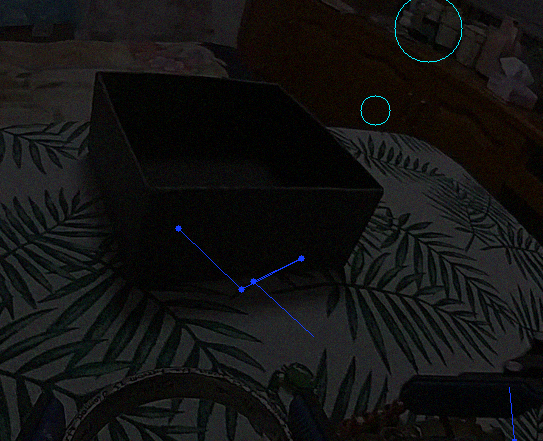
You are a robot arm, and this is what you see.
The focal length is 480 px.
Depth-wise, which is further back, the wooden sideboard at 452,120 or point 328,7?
point 328,7

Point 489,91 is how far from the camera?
approximately 130.3 cm

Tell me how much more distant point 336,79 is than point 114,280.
approximately 156.1 cm

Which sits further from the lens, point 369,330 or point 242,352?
point 369,330

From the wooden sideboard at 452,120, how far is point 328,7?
approximately 73.1 cm

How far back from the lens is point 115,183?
approximately 22.6 cm

